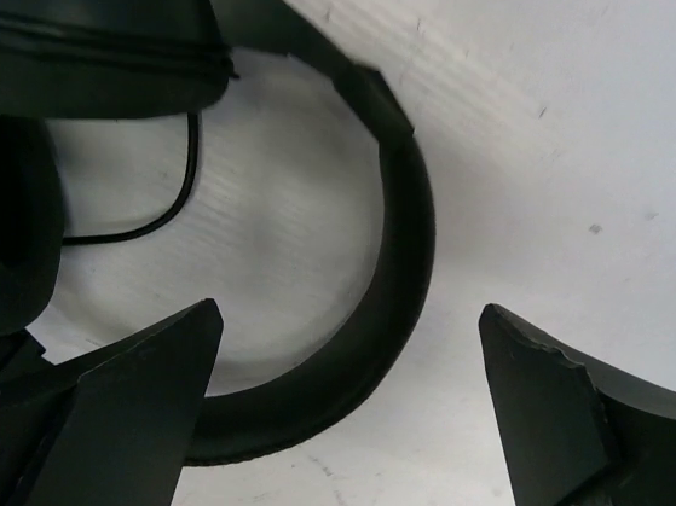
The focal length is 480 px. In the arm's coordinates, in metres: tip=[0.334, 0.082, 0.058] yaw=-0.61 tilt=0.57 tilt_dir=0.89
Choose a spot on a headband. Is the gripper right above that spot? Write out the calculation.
Headband: pixel (399, 256)
Going straight down, the gripper lands at: (349, 270)
Offset right in the picture: about 0.018 m
Offset up in the picture: about 0.010 m
Picture right, in the arm's axes = (cos(yaw), sin(yaw)) = (cos(-0.61), sin(-0.61)) = (0.820, -0.573)
Picture up, in the arm's axes = (-sin(yaw), cos(yaw)) = (0.573, 0.820)
Move = offset right * picture right + offset up * picture up = 0.018 * (0.820, -0.573) + 0.010 * (0.573, 0.820) = (0.020, -0.002) m
New position = tip + move = (0.334, 0.082) + (0.020, -0.002) = (0.354, 0.080) m
Length of the move = sqrt(0.020^2 + (-0.002)^2) = 0.02010 m
Lined up (within 0.02 m)? 0.02010 >= 0.02, so no
